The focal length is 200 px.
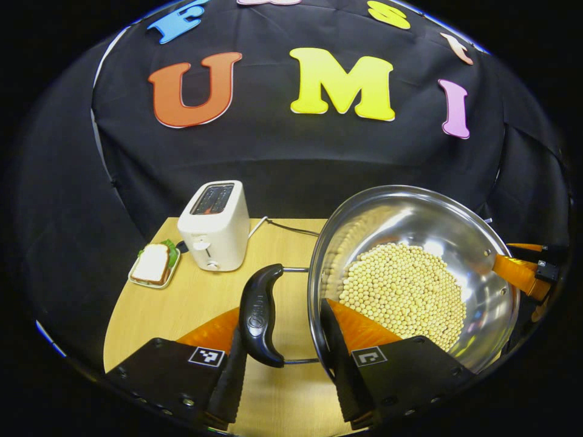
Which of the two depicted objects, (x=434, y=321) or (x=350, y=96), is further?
(x=350, y=96)

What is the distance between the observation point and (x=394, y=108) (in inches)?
18.94

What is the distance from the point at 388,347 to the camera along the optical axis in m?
0.07

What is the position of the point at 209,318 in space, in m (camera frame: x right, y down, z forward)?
(-0.170, 0.233, 0.326)

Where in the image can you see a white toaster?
(212, 224)

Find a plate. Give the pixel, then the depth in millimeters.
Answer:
(149, 284), 358 millimeters

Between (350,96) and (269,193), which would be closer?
(350,96)

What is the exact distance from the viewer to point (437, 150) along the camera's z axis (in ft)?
1.78

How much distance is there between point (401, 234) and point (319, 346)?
0.656 feet

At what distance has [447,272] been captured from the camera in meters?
0.19

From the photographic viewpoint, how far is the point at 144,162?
516mm

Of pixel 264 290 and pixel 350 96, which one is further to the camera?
pixel 350 96

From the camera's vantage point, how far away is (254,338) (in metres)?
0.09

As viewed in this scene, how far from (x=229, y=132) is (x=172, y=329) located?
0.61 meters

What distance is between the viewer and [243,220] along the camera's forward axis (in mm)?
485

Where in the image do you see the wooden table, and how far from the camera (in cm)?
[180, 310], 33.1 cm

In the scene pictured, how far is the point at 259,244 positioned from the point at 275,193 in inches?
9.42

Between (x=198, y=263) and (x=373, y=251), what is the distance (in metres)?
0.38

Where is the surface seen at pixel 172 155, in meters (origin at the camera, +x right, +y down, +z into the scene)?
(-0.396, -0.242, 0.529)

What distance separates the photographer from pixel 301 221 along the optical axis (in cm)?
58.6

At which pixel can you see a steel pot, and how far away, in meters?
(441, 224), 0.213 meters
